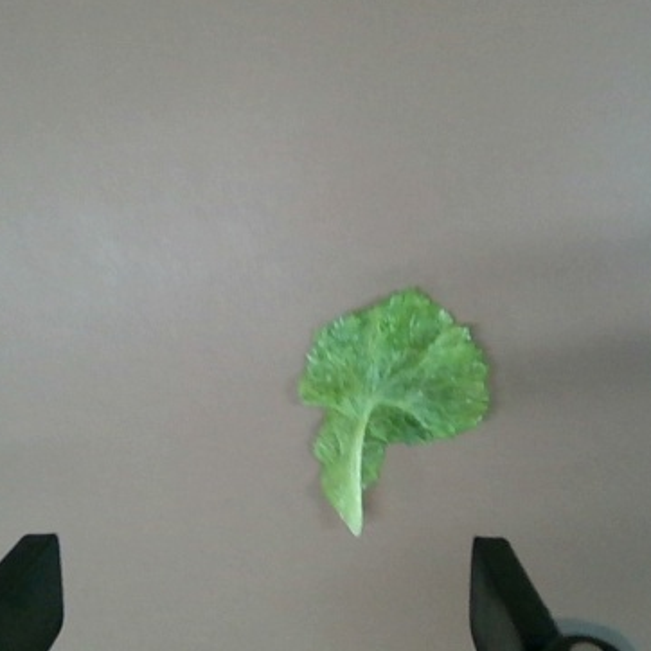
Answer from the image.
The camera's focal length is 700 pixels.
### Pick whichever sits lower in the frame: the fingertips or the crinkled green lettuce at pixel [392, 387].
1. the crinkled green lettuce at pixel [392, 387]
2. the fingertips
2

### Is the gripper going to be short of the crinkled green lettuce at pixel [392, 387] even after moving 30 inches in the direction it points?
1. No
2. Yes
1

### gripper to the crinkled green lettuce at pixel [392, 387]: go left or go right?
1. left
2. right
2

